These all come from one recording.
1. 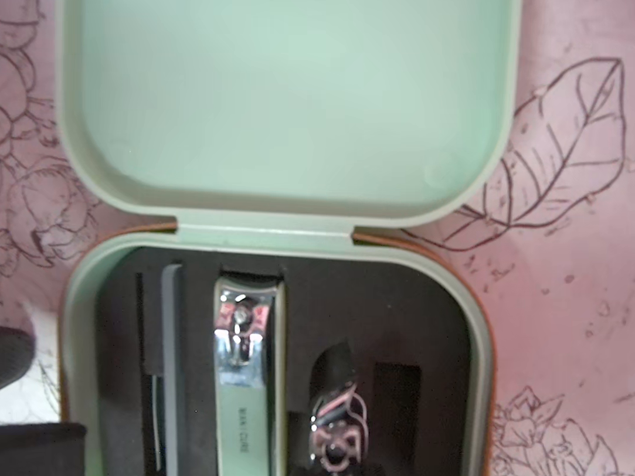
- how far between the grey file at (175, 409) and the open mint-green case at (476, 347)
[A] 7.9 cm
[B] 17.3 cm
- A
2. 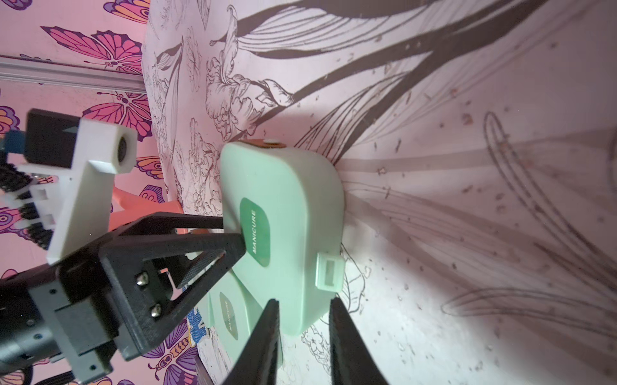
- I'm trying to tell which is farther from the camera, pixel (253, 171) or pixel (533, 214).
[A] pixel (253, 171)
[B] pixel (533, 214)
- A
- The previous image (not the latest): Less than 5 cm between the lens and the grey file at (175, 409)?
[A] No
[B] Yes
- A
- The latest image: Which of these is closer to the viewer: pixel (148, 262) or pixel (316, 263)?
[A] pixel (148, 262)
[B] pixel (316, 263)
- B
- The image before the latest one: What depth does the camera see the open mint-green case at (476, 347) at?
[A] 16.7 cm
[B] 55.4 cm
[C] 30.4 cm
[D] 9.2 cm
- D
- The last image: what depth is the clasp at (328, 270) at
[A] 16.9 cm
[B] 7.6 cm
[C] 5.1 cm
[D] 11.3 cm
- D
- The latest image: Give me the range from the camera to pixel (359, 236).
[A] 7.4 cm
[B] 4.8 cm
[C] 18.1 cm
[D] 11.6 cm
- D
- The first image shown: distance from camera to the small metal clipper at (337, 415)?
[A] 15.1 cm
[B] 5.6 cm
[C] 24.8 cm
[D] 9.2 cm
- D
